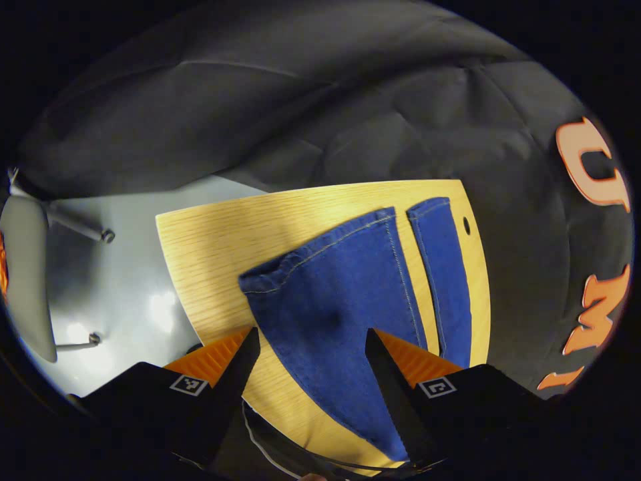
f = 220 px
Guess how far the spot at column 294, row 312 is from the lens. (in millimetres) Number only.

170

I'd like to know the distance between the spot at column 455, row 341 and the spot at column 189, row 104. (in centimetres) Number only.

77.5

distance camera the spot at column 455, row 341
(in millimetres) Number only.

346

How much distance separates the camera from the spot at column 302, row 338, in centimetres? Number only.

16.8

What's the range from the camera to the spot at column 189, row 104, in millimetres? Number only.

273

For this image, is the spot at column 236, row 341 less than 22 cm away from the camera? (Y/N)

Y

